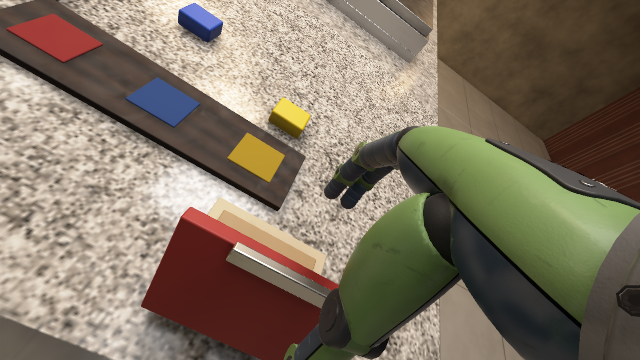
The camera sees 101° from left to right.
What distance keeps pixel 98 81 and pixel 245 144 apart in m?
0.241

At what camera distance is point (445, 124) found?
329.6 centimetres

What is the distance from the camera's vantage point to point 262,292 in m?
0.232

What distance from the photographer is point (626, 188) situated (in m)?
3.458

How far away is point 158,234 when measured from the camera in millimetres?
366

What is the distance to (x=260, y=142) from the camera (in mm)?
508

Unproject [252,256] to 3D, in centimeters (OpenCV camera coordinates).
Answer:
(-5.1, 5.8, 20.3)

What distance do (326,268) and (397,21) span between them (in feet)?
3.268

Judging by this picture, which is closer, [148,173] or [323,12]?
[148,173]

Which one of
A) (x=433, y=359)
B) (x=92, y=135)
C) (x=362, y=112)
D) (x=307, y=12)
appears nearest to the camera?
(x=92, y=135)

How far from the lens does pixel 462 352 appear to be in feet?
5.527

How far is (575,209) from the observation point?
5.2 cm

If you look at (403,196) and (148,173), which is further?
(403,196)

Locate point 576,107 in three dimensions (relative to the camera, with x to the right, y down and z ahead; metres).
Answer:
(4.252, -1.202, 4.415)

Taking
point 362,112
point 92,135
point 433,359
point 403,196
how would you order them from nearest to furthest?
point 92,135, point 433,359, point 403,196, point 362,112

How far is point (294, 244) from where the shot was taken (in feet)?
1.274

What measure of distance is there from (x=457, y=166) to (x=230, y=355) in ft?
1.232

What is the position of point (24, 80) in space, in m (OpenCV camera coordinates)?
(-0.426, -0.144, 0.384)

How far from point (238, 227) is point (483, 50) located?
516.9 cm

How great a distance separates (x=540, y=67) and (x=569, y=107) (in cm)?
94.4

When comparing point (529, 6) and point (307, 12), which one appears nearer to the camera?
point (307, 12)

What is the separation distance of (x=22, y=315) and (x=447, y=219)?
16.25 inches

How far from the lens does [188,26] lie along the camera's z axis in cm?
58.6
